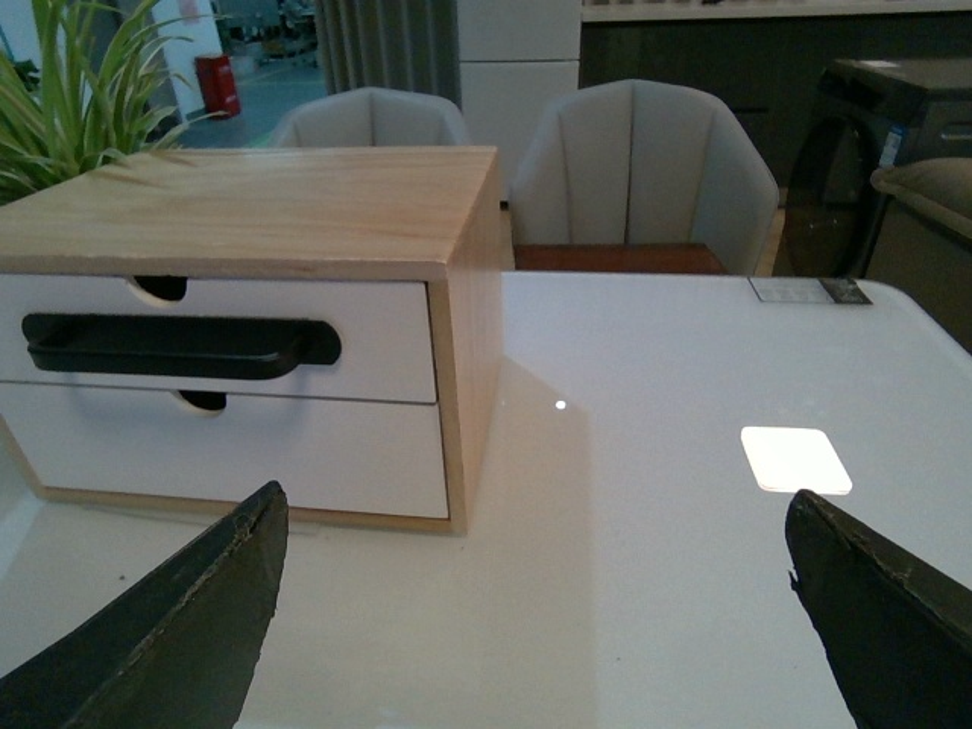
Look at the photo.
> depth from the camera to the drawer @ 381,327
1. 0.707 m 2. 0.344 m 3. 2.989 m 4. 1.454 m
2. 0.344 m
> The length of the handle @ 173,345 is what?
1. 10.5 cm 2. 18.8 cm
2. 18.8 cm
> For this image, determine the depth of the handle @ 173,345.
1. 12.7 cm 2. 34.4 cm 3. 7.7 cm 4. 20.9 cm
2. 34.4 cm
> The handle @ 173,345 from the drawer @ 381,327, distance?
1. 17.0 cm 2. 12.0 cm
2. 12.0 cm
